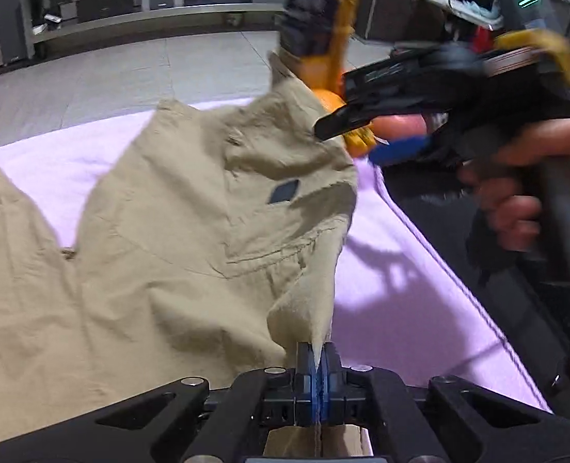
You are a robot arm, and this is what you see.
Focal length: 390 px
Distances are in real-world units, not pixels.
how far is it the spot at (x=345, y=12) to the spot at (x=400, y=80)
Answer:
approximately 22.1 centimetres
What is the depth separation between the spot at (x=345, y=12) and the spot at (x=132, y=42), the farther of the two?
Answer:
approximately 152.2 centimetres
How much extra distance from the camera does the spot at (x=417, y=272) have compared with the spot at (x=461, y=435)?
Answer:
approximately 26.8 centimetres
